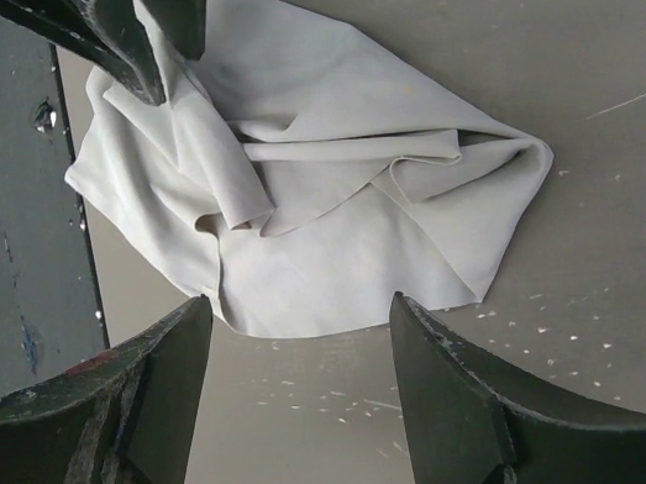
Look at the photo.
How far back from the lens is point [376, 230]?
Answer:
~8.6 in.
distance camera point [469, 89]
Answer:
~7.9 in.
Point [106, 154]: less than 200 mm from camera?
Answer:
No.
